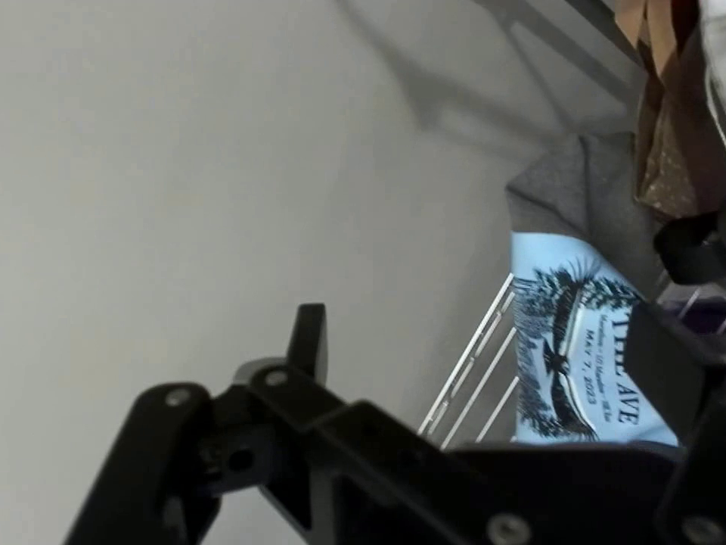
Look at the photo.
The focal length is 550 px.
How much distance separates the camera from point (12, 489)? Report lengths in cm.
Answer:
63.0 centimetres
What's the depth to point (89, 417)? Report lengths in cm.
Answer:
66.1 centimetres
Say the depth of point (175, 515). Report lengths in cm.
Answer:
8.4 centimetres
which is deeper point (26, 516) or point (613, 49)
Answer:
Point (613, 49)
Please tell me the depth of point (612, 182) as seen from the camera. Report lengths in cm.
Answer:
43.8 centimetres
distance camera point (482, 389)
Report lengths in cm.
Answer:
120.3 centimetres
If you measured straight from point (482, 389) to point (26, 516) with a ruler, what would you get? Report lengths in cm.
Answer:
85.2 centimetres
